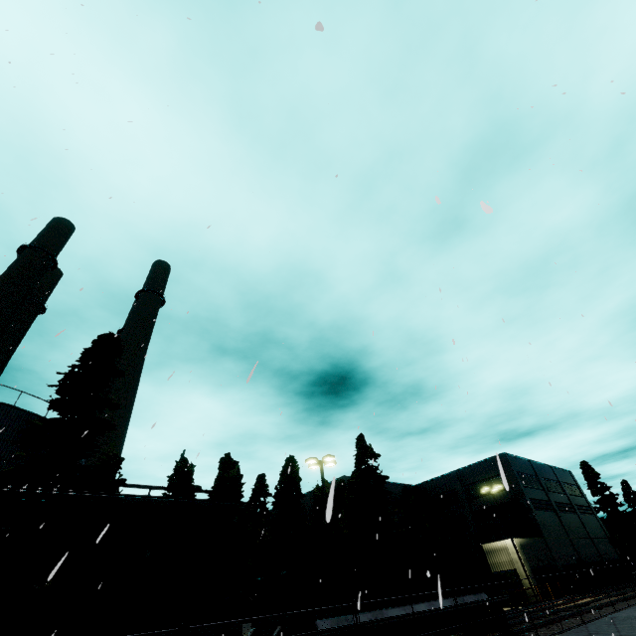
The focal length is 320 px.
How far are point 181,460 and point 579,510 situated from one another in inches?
2379

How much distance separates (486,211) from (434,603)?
17.6 m

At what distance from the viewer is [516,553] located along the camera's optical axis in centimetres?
3194

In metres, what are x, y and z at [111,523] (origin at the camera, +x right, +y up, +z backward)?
(-5.45, -5.42, -8.40)

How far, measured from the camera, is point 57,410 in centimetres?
1861

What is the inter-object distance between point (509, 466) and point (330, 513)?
52.7m

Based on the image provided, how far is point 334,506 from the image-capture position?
3459 centimetres

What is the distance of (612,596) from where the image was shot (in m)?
26.3

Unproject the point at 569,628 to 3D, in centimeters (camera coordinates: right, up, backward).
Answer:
(1255, -1546, -1584)

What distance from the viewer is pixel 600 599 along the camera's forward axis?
25.0 metres

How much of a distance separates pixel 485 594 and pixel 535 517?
32.7 meters

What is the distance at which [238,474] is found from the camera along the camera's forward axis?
1481 inches

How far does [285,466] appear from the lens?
37.5m

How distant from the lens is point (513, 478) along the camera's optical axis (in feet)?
139

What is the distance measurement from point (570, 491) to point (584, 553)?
11965 mm

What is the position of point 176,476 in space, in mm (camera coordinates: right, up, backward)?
(-17492, -19579, -39281)

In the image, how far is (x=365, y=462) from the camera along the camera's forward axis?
102 ft

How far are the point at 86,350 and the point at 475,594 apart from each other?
25495 millimetres
